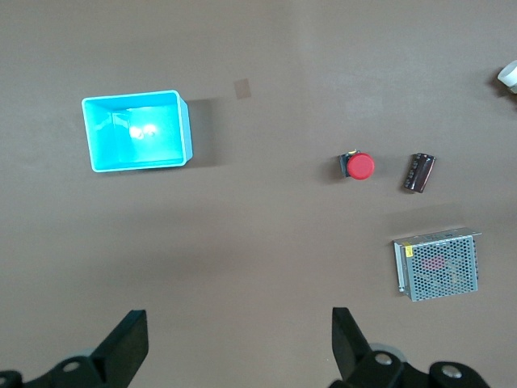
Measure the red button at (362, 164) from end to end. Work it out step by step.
Physical span ≈ 3.7 cm
Opposite edges: (351, 176), (370, 157)
Apparent span = √((370 - 351)² + (176 - 157)²) = 27 px
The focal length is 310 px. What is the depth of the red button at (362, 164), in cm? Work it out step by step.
Distance from the camera = focal length · physical span / apparent span = 310 · 3.7 / 27 = 42.5 cm
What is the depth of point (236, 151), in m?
0.53
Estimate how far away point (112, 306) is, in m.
0.58
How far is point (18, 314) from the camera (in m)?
0.59
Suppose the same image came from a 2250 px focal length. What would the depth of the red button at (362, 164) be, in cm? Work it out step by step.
Distance from the camera = focal length · physical span / apparent span = 2250 · 3.7 / 27 = 308.3 cm
